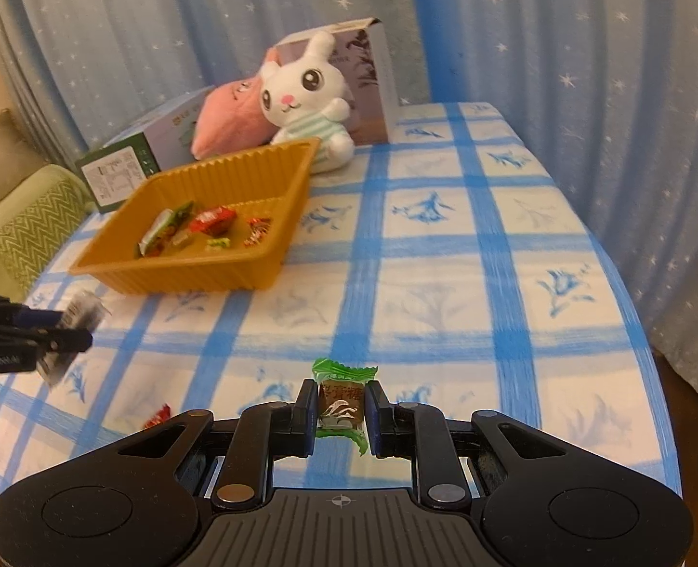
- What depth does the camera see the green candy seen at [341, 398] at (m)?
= 0.132
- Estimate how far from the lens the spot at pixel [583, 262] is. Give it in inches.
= 10.8
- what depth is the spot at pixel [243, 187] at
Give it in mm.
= 441
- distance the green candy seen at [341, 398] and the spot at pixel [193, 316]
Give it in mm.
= 247
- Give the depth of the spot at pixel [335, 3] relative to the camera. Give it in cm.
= 50.1
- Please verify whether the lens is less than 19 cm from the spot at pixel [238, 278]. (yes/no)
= no
